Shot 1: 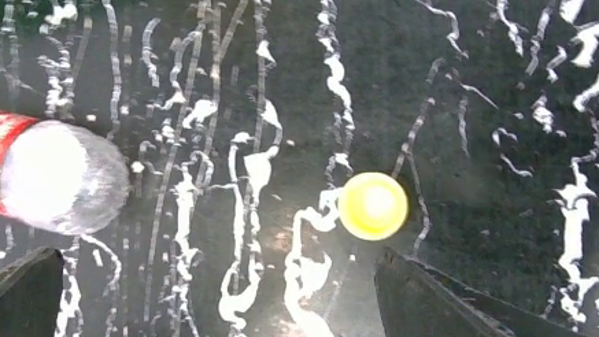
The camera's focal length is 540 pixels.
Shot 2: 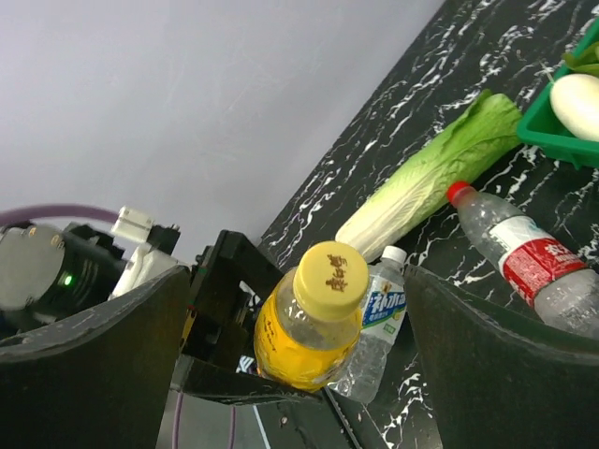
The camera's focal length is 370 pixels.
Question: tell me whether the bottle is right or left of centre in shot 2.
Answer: right

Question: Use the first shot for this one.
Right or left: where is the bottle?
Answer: left

